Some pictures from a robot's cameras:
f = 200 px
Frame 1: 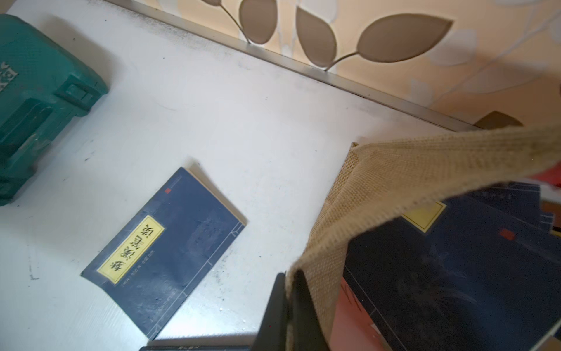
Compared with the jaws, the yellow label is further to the left in the image.
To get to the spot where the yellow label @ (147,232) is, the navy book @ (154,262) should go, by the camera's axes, 1.6 centimetres left, 3.9 centimetres up and 0.6 centimetres forward.
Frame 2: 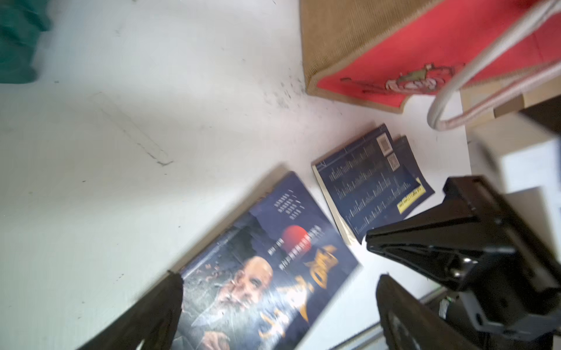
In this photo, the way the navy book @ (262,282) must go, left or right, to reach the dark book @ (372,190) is right.
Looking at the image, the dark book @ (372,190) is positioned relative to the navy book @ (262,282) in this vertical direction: up.
